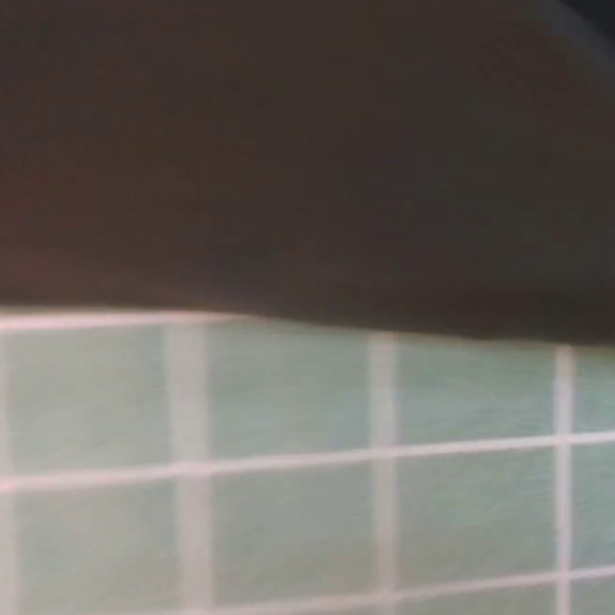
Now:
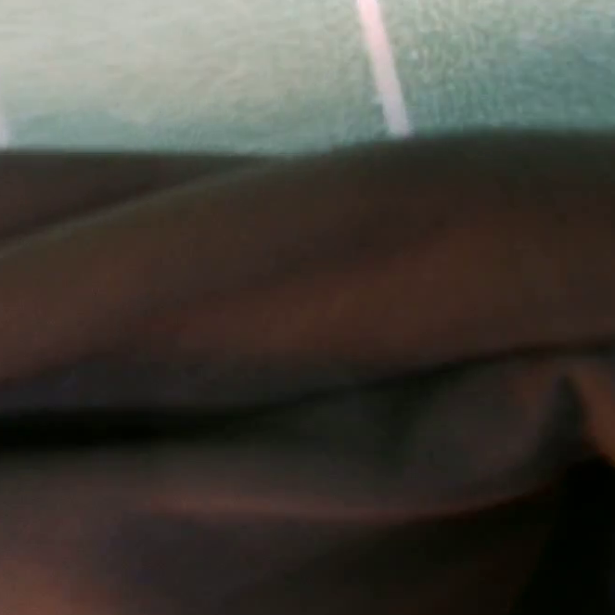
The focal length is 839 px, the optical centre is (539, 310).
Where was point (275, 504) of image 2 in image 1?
out of view
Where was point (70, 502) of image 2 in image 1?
out of view
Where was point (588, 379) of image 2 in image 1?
out of view
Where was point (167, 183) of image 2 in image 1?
out of view
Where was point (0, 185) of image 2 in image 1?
out of view
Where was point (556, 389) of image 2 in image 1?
out of view
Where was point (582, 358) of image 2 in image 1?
out of view
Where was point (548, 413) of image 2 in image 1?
out of view
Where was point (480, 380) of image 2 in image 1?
out of view
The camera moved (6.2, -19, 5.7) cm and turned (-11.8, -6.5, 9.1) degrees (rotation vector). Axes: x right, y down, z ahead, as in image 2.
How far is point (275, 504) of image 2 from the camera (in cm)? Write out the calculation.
In image 1: out of view, so can't triangulate
Depth ≈ 12.1 cm
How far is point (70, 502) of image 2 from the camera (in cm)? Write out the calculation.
In image 1: out of view, so can't triangulate
Depth ≈ 11.8 cm
